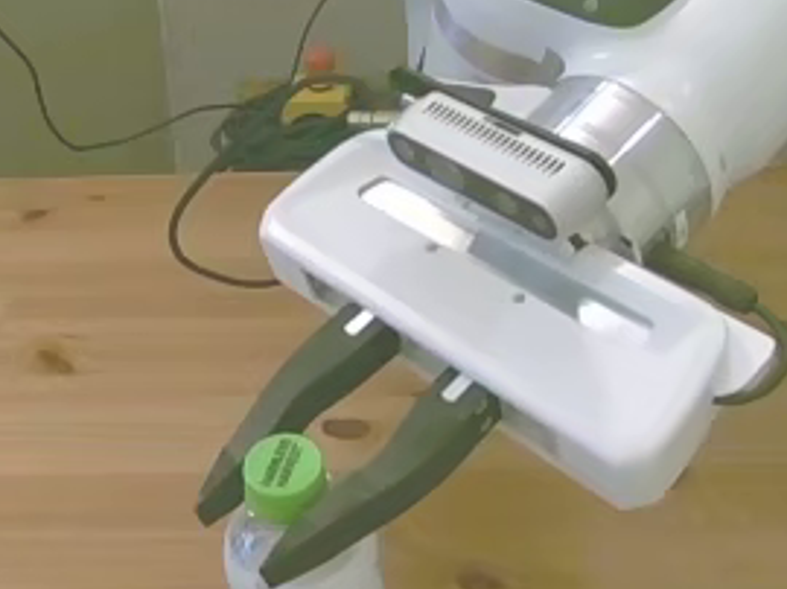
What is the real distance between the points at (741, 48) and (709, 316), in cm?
12.1
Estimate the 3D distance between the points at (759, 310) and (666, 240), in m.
0.046
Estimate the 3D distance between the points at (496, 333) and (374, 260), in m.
0.063
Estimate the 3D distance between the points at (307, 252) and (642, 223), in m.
0.133
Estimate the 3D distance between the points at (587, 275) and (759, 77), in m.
0.113
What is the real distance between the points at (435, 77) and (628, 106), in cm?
12.7
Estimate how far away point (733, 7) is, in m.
0.461
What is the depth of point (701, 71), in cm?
45.2
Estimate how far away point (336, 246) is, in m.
0.468
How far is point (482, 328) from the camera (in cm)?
42.2
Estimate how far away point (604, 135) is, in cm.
43.5
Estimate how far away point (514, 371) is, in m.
0.406
